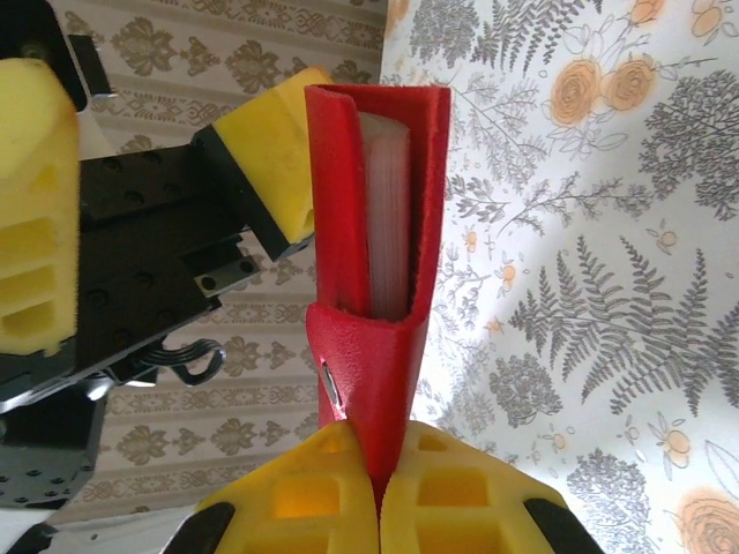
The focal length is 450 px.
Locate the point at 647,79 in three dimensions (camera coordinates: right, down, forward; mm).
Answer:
(146, -105, 237)

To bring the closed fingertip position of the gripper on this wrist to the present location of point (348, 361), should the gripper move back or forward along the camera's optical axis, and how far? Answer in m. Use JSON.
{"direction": "back", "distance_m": 0.017}

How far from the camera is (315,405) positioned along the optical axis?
2.509ft

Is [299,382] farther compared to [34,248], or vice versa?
[299,382]

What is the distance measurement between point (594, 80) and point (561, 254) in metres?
0.107

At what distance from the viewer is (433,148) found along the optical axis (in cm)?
6.4

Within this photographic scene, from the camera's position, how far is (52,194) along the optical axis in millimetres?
84

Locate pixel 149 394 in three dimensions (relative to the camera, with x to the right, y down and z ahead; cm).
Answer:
(-32.8, 17.2, 65.7)

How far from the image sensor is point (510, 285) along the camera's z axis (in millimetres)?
339

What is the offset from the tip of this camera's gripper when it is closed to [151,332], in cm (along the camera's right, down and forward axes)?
(-7.4, -1.7, 5.4)

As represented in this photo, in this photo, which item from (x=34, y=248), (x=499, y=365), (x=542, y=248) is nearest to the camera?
(x=34, y=248)

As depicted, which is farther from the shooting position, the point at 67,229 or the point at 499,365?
the point at 499,365

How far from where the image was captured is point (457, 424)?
15.81 inches

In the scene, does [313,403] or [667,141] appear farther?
[313,403]

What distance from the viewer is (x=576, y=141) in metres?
0.282

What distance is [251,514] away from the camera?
0.060m

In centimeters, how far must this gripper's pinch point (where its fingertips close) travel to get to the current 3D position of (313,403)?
70.0

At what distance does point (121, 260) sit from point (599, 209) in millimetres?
249

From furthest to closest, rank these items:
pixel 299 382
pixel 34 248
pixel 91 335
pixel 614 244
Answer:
pixel 299 382 > pixel 614 244 > pixel 91 335 > pixel 34 248

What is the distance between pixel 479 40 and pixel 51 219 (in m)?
0.383

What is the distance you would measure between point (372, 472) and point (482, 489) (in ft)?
0.055

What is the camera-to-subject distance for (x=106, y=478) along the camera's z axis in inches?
25.76

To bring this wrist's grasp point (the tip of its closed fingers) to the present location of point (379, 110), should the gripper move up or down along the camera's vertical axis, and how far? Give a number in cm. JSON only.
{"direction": "up", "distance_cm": 6.2}

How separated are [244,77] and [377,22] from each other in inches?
8.30

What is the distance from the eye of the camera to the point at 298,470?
7.2cm

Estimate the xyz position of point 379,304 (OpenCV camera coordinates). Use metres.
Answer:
(0.001, 0.004, 0.071)

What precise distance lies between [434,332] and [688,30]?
11.90 inches
